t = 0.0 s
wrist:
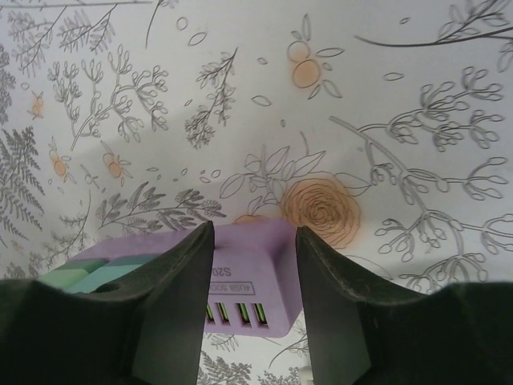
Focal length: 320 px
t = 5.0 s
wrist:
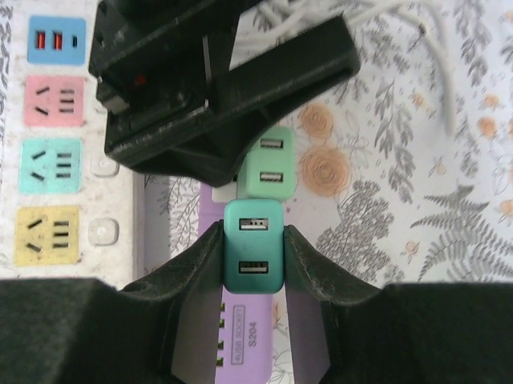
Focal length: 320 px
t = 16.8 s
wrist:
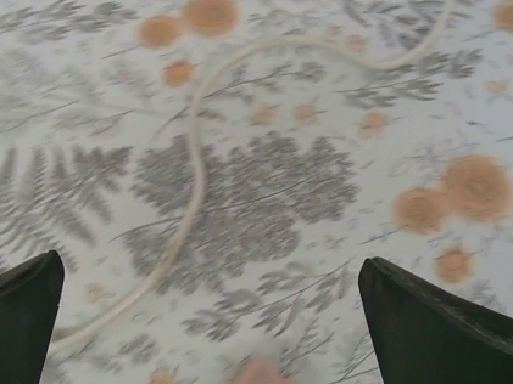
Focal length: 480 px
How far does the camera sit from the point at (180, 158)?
31.6 cm
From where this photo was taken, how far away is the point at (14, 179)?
30.4 cm
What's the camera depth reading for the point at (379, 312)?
13.4 cm
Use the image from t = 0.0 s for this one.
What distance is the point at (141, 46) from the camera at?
17.0 cm
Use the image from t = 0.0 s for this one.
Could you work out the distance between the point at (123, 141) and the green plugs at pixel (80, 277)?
8.4 cm
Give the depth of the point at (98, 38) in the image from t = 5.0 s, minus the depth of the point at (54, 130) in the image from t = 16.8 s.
-19.2 cm
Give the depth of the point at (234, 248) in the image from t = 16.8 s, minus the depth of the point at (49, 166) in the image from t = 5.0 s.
11.0 cm
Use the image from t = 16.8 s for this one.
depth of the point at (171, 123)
32.5 cm
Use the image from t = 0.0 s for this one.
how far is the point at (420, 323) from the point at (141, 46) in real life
18.2 cm
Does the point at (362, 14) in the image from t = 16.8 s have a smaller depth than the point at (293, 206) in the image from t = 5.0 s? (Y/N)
N
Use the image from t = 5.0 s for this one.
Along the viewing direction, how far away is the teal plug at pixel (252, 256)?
12.9 cm
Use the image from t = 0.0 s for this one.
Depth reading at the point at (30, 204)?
26.3 cm
